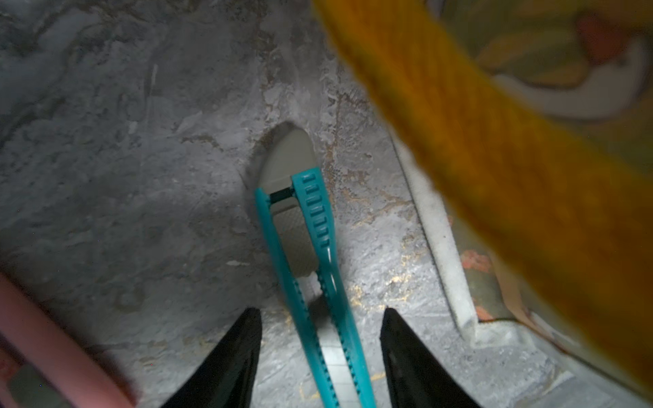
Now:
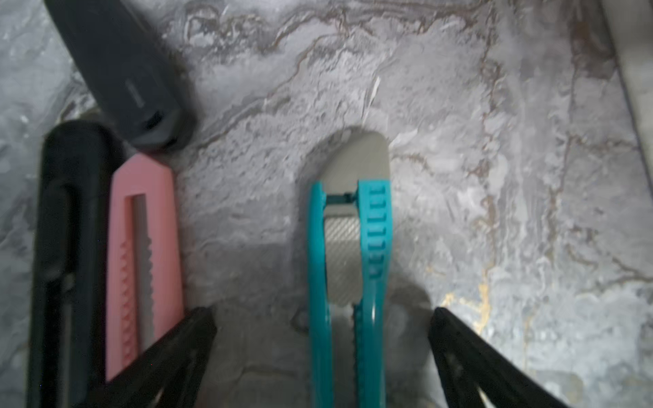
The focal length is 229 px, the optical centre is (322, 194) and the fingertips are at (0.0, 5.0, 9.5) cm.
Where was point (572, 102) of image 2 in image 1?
[339, 64]
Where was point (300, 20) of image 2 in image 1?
[57, 12]
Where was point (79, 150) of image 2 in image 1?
out of view
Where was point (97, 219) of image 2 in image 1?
out of view
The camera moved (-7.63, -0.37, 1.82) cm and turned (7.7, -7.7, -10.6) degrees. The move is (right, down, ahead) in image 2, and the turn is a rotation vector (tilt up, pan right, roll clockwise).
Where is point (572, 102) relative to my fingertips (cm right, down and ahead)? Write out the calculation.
In image 1: (339, 64)
Lens distortion: small
With the camera's turn undone = (339, 64) rotated by (-7.7, 7.7, 10.6) degrees = (388, 107)
Shift in x = 388 − 572 = -184 px
Pixels from centre = 388 − 322 = 66 px
Depth = (focal length × move right − pixels from centre × move ahead) ÷ shift = (229 × (-7.63) − 66 × 1.82) ÷ (-184) = (-1747.27 − 120.12) ÷ (-184) = -1867.39 ÷ (-184) = 10.1 cm
Right of the camera ≈ 11.1 cm
Down from the camera ≈ -3.8 cm
From the fingertips = (right, down, depth) − fingertips = (11.1, -3.8, 10.1) − (0.0, 5.0, 9.5) = (11.1, -8.8, 0.6) cm
Is that point where the fingertips would close? no
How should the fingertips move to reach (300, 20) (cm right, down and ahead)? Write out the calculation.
In image 1: (57, 12)
Lens distortion: small
With the camera's turn undone = (57, 12) rotated by (-7.7, 7.7, 10.6) degrees = (165, 41)
Shift in x = 165 − 300 = -135 px
Pixels from centre = 165 − 322 = -157 px
Depth = (focal length × move right − pixels from centre × move ahead) ÷ shift = (229 × (-7.63) − (-157) × 1.82) ÷ (-135) = (-1747.27 − (-285.74)) ÷ (-135) = -1461.53 ÷ (-135) = 10.8 cm
Right of the camera ≈ -1.0 cm
Down from the camera ≈ -7.7 cm
From the fingertips = (right, down, depth) − fingertips = (-1.0, -7.7, 10.8) − (0.0, 5.0, 9.5) = (-1.0, -12.7, 1.3) cm
Is that point where the fingertips would close? no
